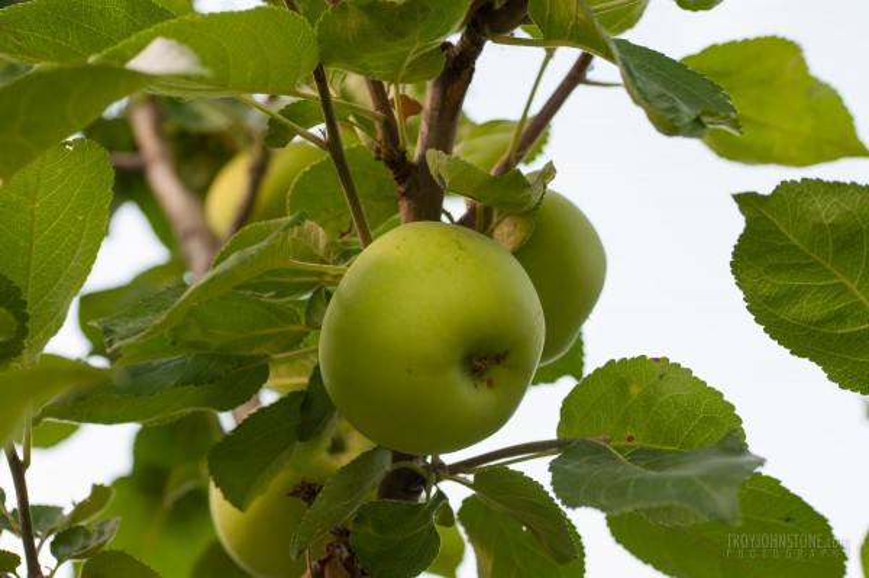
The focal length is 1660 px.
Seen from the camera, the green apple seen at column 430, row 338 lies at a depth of 472 millimetres.
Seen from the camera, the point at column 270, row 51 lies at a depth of 478 millimetres.
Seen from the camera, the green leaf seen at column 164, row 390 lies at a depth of 540 millimetres.
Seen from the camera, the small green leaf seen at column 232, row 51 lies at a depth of 467 millimetres.
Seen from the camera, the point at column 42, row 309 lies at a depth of 533 millimetres.
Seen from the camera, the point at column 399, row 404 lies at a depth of 475 millimetres.
